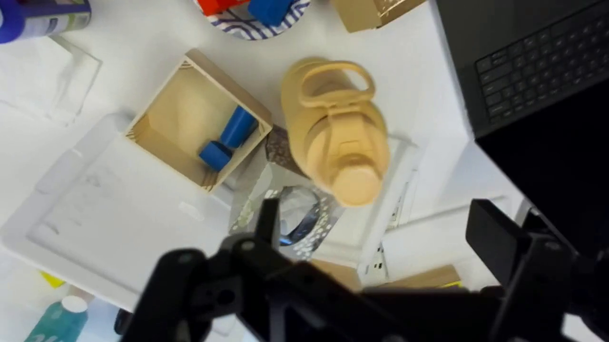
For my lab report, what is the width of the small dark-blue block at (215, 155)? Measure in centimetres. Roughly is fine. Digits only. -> 4
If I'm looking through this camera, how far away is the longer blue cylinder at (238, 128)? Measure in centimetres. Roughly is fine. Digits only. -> 48
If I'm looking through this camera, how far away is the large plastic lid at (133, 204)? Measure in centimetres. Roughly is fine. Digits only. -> 54
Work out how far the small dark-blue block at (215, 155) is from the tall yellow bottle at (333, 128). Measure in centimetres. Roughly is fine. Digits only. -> 26
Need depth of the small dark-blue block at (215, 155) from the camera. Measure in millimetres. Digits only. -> 497
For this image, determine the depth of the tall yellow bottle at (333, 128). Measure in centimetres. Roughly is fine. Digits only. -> 28
